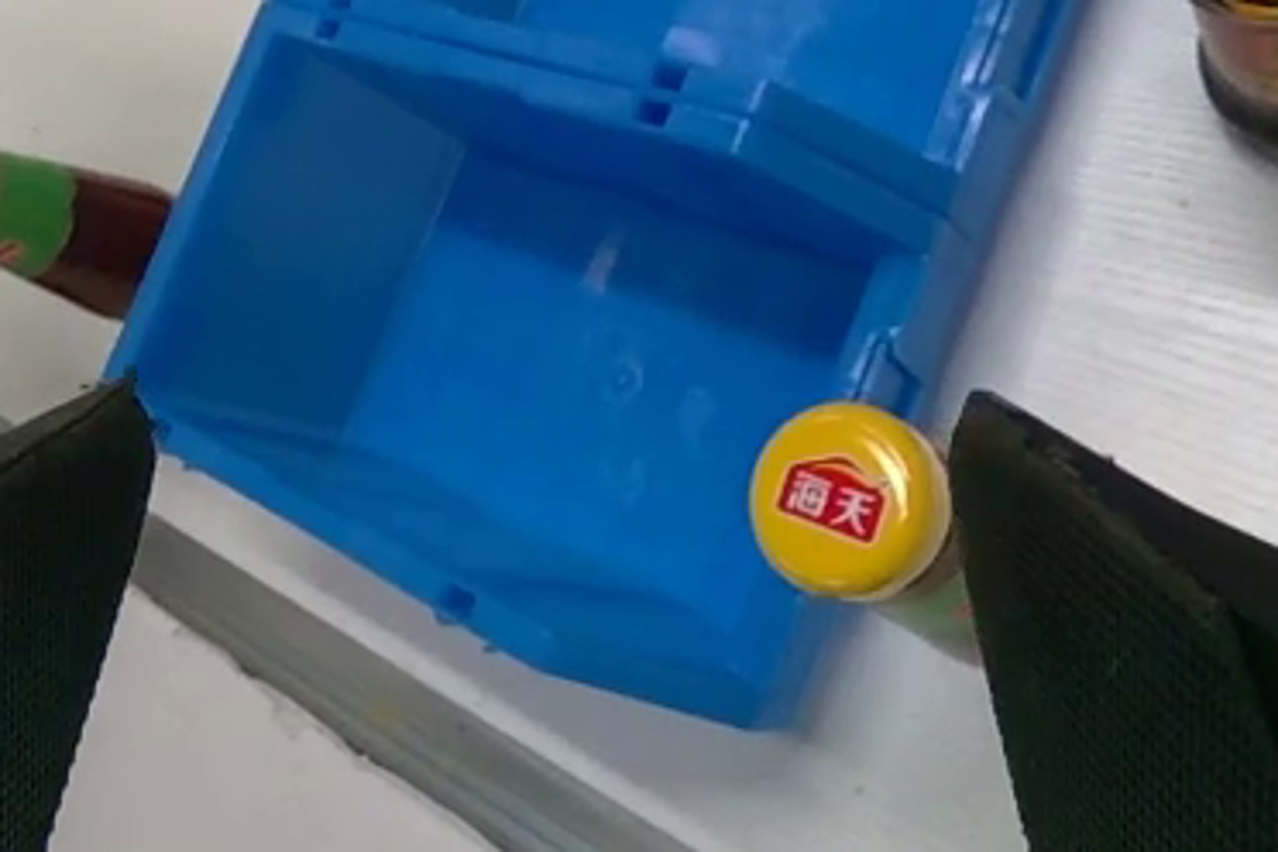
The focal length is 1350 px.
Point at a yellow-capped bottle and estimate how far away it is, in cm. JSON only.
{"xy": [853, 517], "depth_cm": 22.5}
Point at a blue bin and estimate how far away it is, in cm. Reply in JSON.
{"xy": [479, 310], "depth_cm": 52.0}
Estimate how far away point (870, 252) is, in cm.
39.9
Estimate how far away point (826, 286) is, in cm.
44.6
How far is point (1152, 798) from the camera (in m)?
0.10
